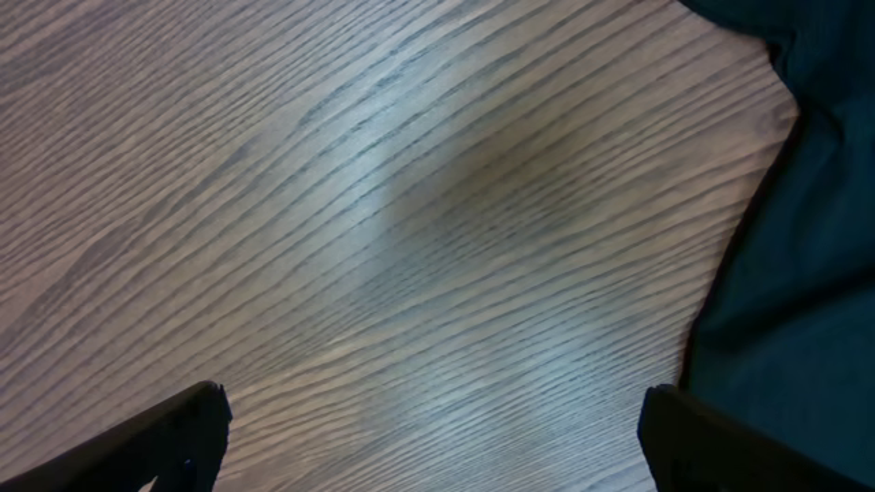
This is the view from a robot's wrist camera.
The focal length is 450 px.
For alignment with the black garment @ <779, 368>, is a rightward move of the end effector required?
yep
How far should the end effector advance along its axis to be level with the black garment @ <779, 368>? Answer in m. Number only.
0.133
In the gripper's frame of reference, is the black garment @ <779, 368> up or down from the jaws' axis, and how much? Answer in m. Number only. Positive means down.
0.101
